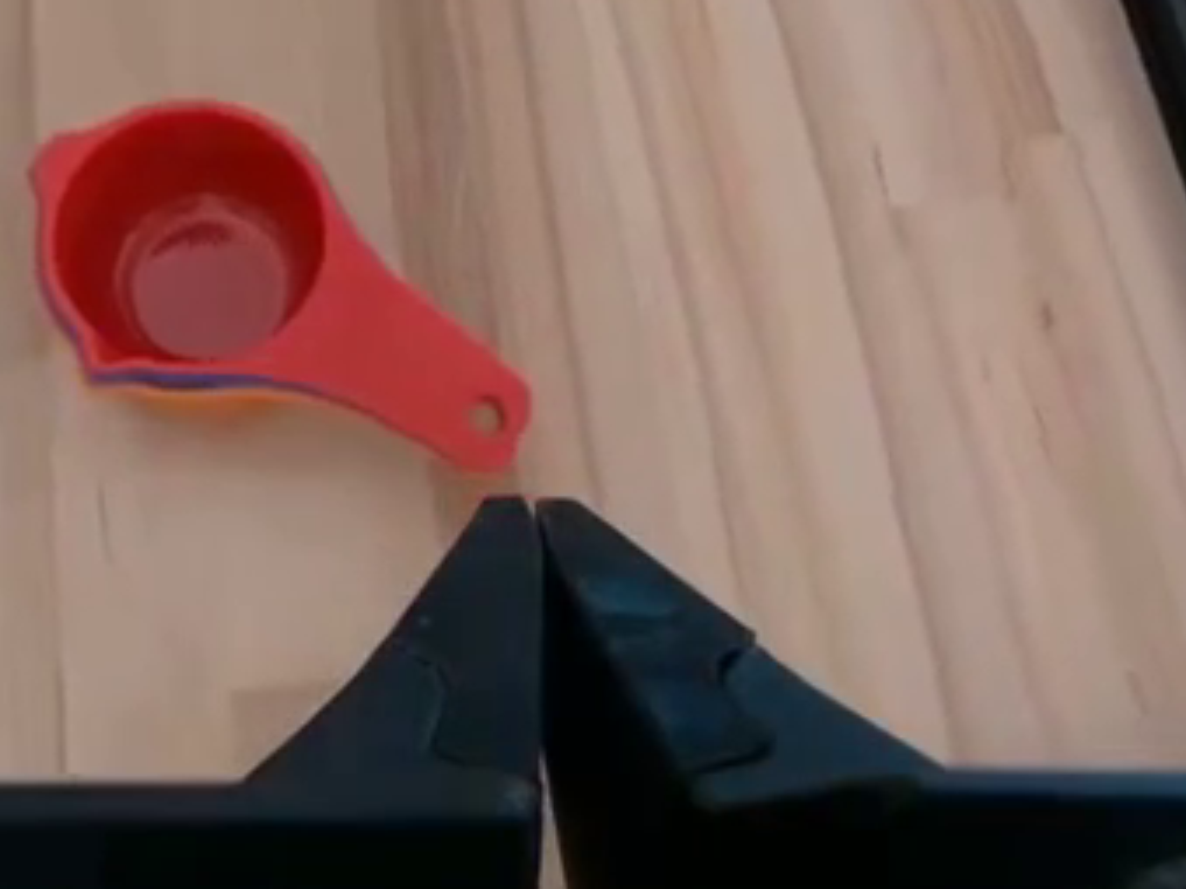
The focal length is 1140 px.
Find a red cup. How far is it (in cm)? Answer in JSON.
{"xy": [225, 292], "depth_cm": 34.7}
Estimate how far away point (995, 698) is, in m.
0.336
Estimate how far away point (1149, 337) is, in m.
0.373
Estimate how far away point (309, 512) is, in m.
0.338
